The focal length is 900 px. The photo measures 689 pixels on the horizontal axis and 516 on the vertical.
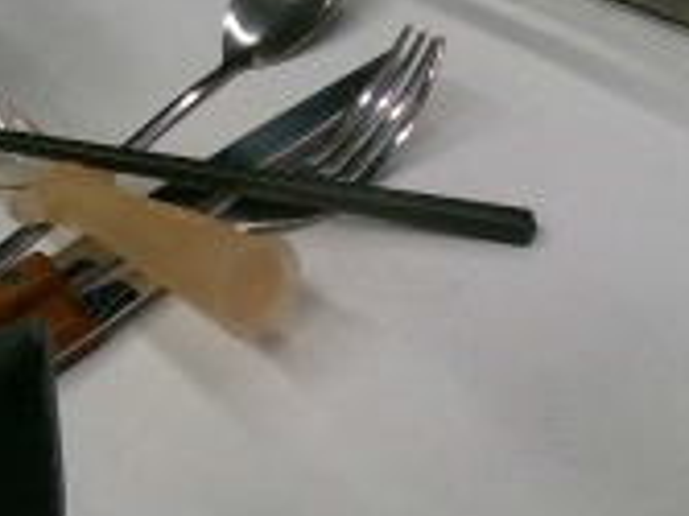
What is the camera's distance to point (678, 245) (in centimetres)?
18.2

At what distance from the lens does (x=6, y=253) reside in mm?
221

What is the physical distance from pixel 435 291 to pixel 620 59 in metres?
0.09

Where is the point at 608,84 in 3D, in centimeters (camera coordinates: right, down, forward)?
(6.7, -4.4, 22.4)

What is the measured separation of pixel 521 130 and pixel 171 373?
0.10 meters

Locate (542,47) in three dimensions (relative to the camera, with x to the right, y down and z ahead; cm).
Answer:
(5.4, -5.7, 24.1)

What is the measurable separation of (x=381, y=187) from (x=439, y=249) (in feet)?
0.07

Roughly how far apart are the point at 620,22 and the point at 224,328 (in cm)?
14.2

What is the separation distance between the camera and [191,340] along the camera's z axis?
191mm

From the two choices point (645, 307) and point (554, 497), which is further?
point (645, 307)

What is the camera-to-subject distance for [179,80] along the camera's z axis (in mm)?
266

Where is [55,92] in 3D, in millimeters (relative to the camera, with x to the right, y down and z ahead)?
(-86, -49, 275)

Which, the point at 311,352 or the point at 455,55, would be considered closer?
the point at 311,352

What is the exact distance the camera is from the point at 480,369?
17.0 centimetres

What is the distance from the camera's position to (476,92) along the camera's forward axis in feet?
0.77

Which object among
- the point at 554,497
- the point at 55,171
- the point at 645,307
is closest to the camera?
the point at 554,497

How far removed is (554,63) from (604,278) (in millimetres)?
78

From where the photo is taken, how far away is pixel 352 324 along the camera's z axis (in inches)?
7.29

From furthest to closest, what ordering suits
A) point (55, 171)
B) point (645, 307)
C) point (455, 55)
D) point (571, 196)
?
point (455, 55), point (55, 171), point (571, 196), point (645, 307)

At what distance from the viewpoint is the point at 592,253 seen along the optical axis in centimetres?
18.5

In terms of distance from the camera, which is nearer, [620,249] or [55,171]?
[620,249]

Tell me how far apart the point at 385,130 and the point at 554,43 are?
0.189 ft

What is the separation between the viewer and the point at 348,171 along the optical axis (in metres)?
0.21
